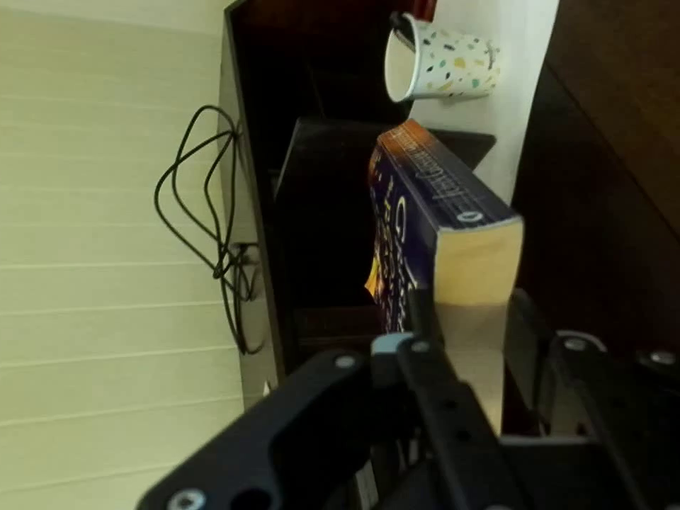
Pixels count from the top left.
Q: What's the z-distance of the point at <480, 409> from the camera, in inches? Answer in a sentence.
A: The estimated depth of the point at <480, 409> from the camera is 3.7 in.
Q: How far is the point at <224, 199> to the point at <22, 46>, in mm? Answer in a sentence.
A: A straight line from the point at <224, 199> to the point at <22, 46> would be 712 mm long.
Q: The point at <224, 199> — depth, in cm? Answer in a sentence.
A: The distance between the lens and the point at <224, 199> is 73.7 cm.
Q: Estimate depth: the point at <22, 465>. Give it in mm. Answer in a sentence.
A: Measured from the camera, the point at <22, 465> is 645 mm away.
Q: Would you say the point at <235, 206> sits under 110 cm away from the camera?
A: Yes
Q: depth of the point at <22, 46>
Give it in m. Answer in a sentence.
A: The estimated depth of the point at <22, 46> from the camera is 1.119 m.
